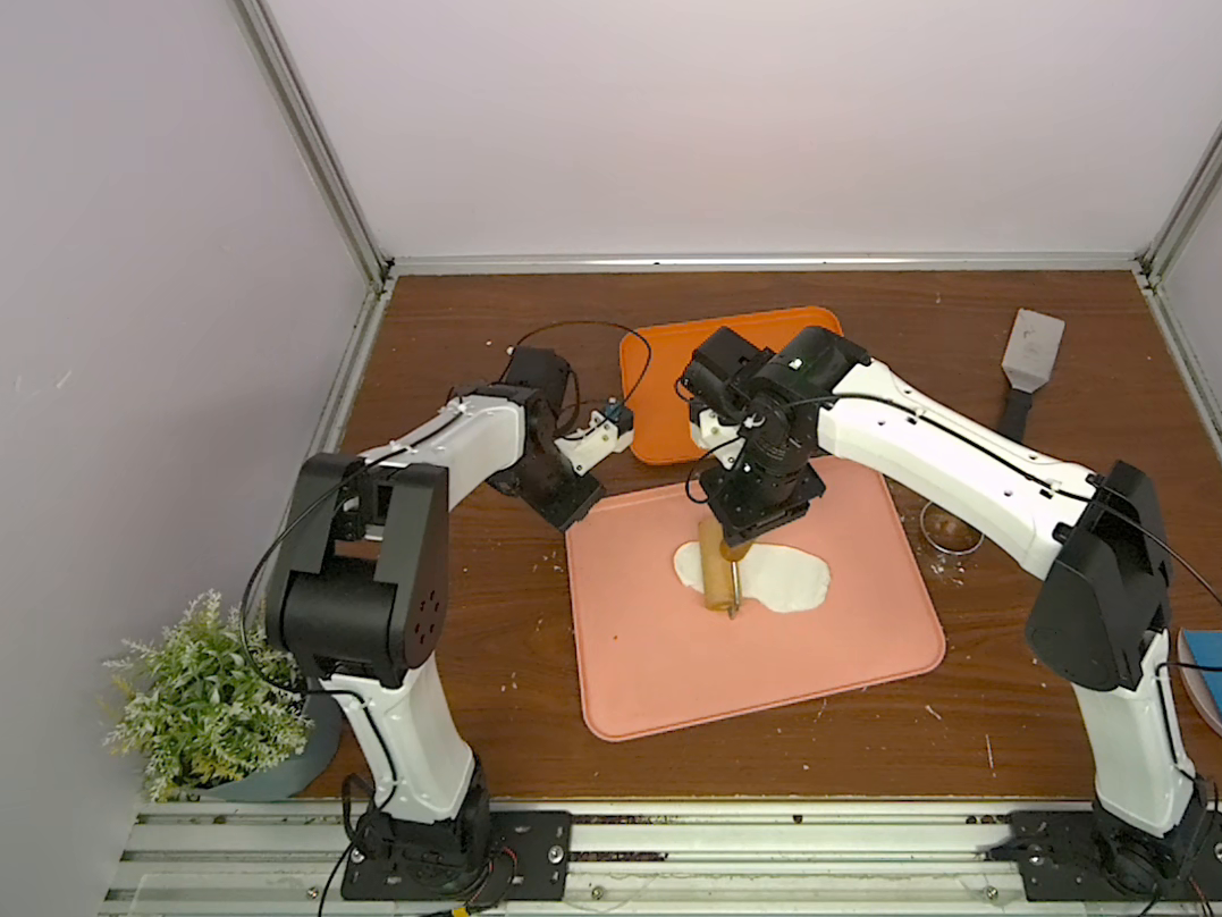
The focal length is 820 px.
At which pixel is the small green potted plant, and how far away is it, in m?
(204, 706), 0.675 m
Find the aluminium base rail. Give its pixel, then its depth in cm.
(267, 883), 74.6 cm
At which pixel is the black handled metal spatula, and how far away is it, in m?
(1028, 361), 1.124 m
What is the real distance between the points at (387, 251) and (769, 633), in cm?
83.8
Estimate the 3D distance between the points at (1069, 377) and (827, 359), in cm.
63.6
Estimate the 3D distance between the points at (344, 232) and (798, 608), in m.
0.825
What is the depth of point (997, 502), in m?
0.521
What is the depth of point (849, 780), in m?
0.794
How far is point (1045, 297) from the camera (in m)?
1.210
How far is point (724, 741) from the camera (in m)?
0.816
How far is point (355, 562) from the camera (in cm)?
52.0
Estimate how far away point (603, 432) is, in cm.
91.5
